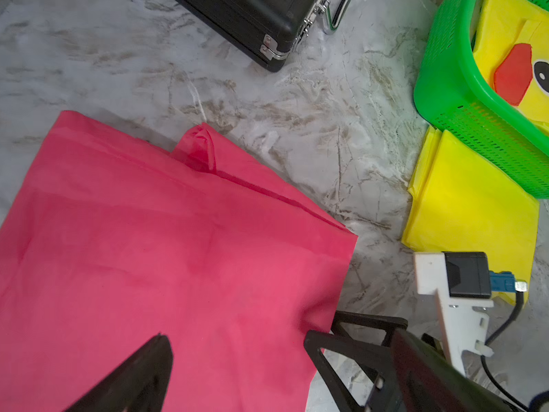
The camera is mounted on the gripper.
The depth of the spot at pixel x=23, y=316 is 14.4 centimeters.
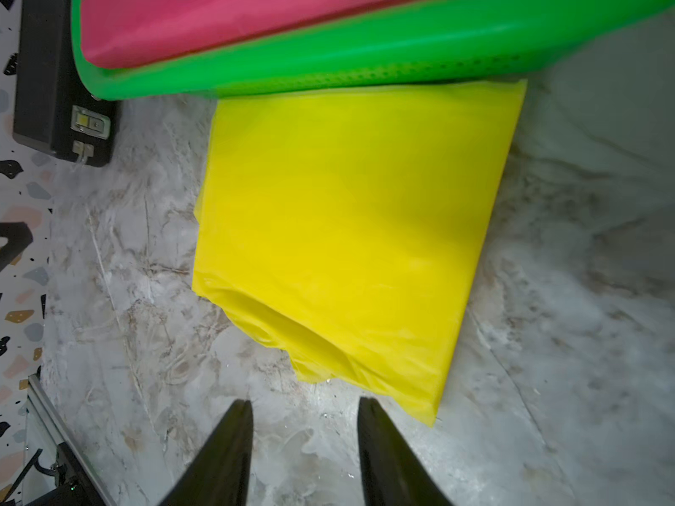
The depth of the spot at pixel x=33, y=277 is 51.6 centimeters.
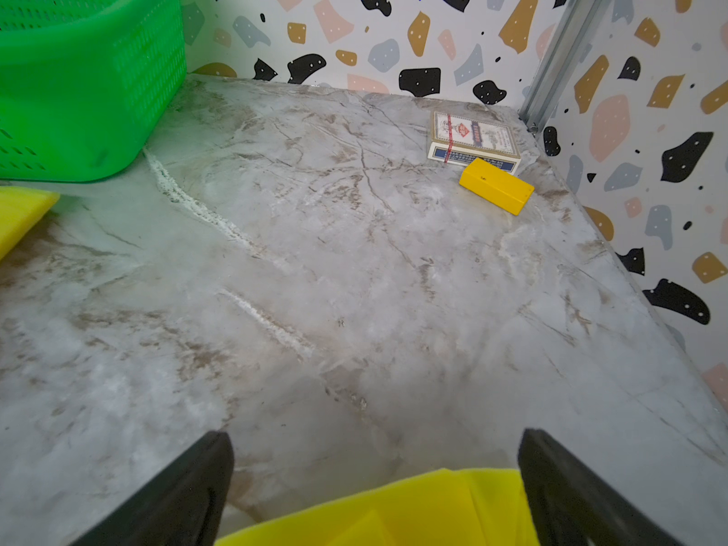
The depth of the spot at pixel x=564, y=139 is 37.4 centimeters.
